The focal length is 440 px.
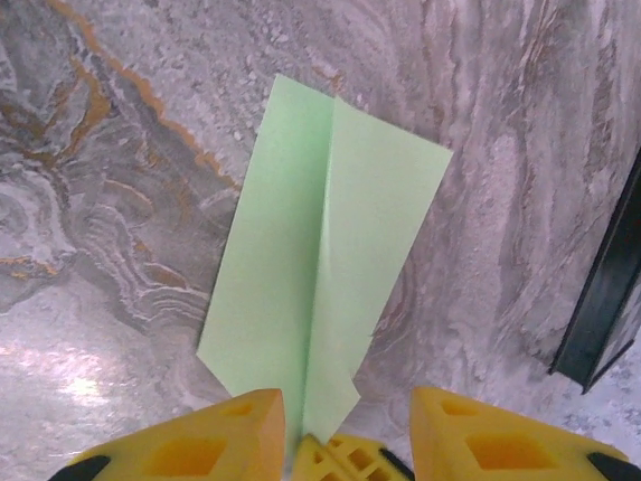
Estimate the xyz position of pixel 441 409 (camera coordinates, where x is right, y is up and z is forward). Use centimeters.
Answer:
(2.1, -3.0, 7.6)

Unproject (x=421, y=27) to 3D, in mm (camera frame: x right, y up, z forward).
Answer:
(39, 82, 167)

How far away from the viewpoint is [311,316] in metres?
0.193

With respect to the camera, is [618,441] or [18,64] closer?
[18,64]

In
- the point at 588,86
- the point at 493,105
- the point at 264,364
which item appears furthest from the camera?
the point at 588,86

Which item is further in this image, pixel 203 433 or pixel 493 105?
pixel 493 105

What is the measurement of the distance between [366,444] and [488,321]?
0.161 m

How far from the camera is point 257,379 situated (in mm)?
187

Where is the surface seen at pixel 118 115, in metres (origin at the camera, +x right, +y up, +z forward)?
(-0.051, 0.032, 0.113)

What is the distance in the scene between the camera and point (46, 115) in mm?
104

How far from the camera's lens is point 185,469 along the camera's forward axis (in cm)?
7.1

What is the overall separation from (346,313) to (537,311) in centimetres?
26.8

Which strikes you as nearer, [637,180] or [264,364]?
[264,364]

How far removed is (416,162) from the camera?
197 mm

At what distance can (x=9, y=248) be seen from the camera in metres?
0.109

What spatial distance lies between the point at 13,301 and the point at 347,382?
16.1 centimetres

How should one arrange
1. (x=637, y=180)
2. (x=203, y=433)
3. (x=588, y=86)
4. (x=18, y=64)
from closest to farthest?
(x=203, y=433) < (x=18, y=64) < (x=588, y=86) < (x=637, y=180)

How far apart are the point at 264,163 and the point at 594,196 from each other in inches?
13.56

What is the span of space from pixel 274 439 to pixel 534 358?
0.445 m

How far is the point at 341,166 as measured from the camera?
0.169m

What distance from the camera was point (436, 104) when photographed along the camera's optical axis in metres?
0.190

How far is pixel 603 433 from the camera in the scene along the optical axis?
63.3 cm

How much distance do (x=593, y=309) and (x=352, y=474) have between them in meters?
0.393
